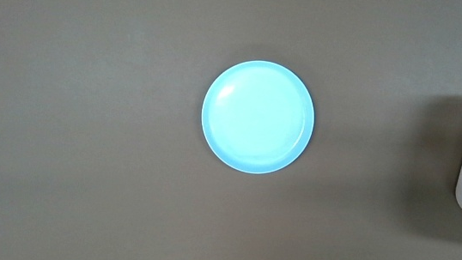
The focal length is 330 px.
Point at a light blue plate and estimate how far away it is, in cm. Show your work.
Pixel: (258, 112)
Endpoints: (202, 117), (313, 117)
Span in pixels = 313 - 202 = 111 px
True span ~ 18.6 cm
Depth = focal length * true span / span in pixels = 330 * 18.6 / 111 = 55.3 cm
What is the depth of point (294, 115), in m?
0.562
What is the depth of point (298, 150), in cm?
56.4
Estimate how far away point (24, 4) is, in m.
0.538
